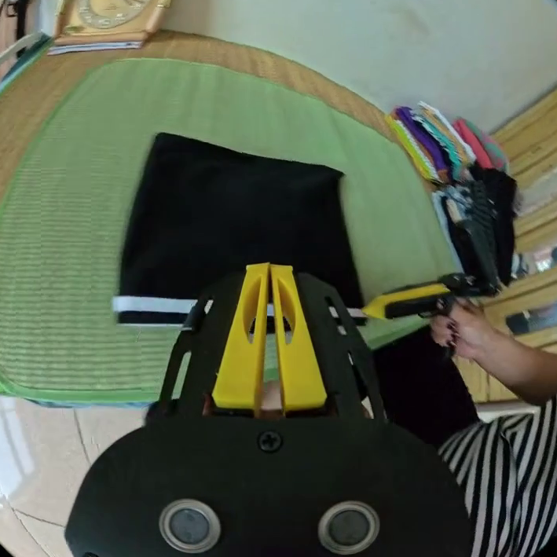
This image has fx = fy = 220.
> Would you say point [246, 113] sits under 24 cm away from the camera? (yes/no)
No
